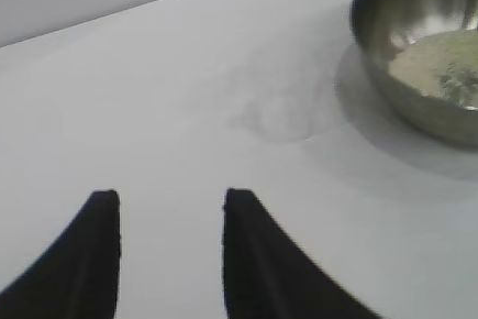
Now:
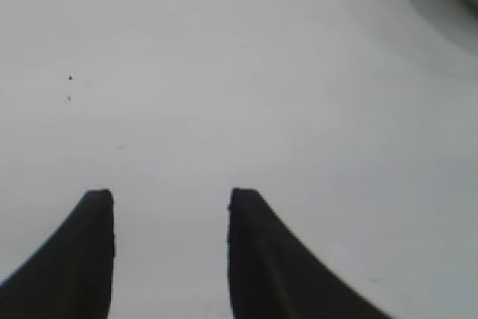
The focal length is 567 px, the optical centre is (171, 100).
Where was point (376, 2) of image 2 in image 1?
[330, 143]
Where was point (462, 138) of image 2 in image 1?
[446, 264]
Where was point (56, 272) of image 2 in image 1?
on the gripper
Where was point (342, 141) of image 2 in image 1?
hidden
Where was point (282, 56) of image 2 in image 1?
hidden
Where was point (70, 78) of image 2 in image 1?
hidden
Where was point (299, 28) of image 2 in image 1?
[269, 188]
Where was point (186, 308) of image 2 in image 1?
out of view
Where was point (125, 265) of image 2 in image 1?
out of view
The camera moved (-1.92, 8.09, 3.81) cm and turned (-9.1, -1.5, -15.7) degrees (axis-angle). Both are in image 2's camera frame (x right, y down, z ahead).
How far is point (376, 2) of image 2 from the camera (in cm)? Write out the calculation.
In image 1: (330, 143)
Lens distortion: small
Corrected for the turn = (330, 143) rotated by (9.1, 1.5, 15.7) degrees = (340, 97)
Parallax in y = 97 - 2 = 95 px
Pixels from centre = 97 - 100 = -3 px
Depth = (focal length × move down - pixels from centre × move ahead) / parallax = (567 × 8.09 - (-3) × 3.81) / 95 = (4587.03 - (-11.43)) / 95 = 4598.46 / 95 = 48.4 cm
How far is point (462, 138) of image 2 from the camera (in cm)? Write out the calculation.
In image 1: (446, 264)
Lens distortion: small
Corrected for the turn = (446, 264) rotated by (9.1, 1.5, 15.7) degrees = (411, 240)
Parallax in y = 240 - 138 = 102 px
Pixels from centre = 240 - 100 = 140 px
Depth = (focal length × move down - pixels from centre × move ahead) / parallax = (567 × 8.09 - 140 × 3.81) / 102 = (4587.03 - 533.4) / 102 = 4053.63 / 102 = 39.7 cm
